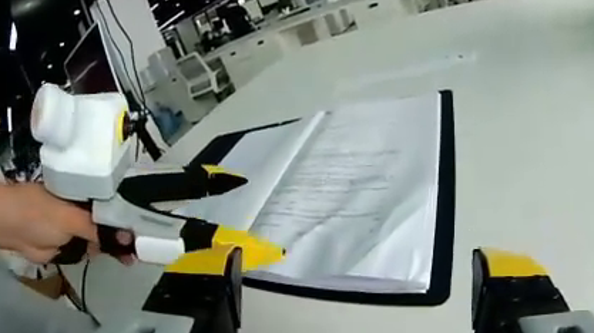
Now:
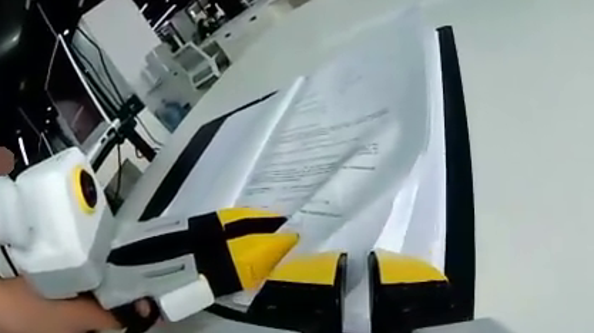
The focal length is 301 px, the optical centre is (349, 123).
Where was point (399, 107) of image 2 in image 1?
[407, 149]
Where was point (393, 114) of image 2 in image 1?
[402, 153]
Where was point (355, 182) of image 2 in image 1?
[372, 197]
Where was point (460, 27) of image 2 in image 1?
[461, 94]
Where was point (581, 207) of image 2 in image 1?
[528, 225]
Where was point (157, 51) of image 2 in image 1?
[161, 54]
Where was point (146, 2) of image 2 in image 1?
[157, 1]
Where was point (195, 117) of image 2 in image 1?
[209, 127]
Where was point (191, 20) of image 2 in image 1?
[196, 30]
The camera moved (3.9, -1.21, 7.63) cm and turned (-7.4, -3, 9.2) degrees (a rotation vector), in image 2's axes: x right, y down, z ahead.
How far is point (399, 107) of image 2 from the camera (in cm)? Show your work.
In image 1: (407, 149)
Lens distortion: small
Corrected for the turn = (407, 149) rotated by (7.4, 3, -9.2) degrees = (424, 99)
Shift in x = 424 − 399 = 25 px
Pixels from centre = 424 − 349 = 75 px
Depth = (focal length × move right − pixels from centre × move ahead) ÷ shift = (301 × 3.9 − 75 × 7.63) ÷ 25 = (1173.9 − 572.25) ÷ 25 = 601.65 ÷ 25 = 24.1 cm
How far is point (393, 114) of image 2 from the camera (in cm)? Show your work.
In image 1: (402, 153)
Lens distortion: small
Corrected for the turn = (402, 153) rotated by (7.4, 3, -9.2) degrees = (419, 104)
Shift in x = 419 − 393 = 26 px
Pixels from centre = 419 − 349 = 70 px
Depth = (focal length × move right − pixels from centre × move ahead) ÷ shift = (301 × 3.9 − 70 × 7.63) ÷ 26 = (1173.9 − 534.1) ÷ 26 = 639.8 ÷ 26 = 24.6 cm
